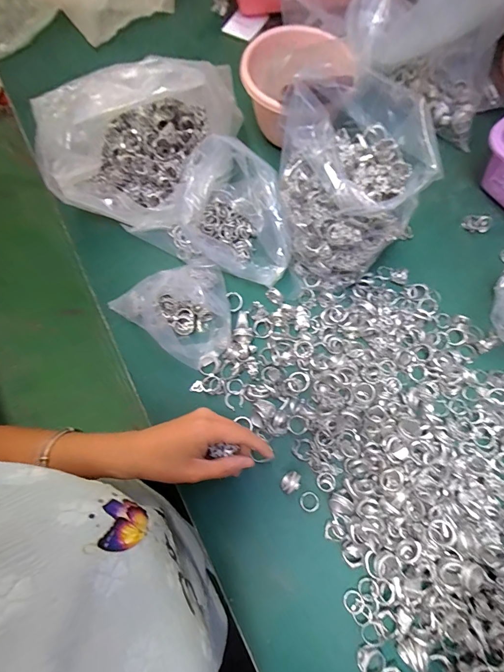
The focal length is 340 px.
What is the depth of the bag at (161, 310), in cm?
40.9
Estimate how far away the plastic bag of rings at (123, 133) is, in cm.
39.3
